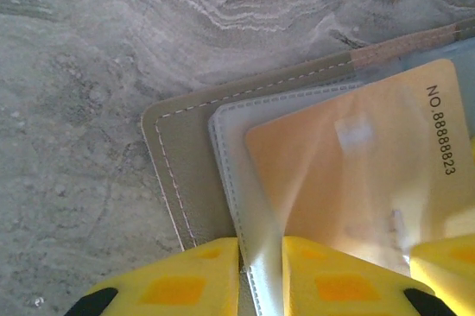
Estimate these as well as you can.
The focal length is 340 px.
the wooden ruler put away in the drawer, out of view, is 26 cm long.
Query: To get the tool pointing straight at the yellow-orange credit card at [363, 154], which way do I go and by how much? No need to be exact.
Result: Right: 29 mm; up: 24 mm.
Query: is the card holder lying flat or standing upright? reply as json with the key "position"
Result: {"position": "lying flat"}
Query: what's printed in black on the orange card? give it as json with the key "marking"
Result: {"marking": "NO.88888823"}
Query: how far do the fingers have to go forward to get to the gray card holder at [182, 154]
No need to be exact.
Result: 8 mm.
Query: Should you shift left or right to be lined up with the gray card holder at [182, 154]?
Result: Left.
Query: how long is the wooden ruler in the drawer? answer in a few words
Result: 26 cm long
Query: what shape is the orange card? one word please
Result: rectangle
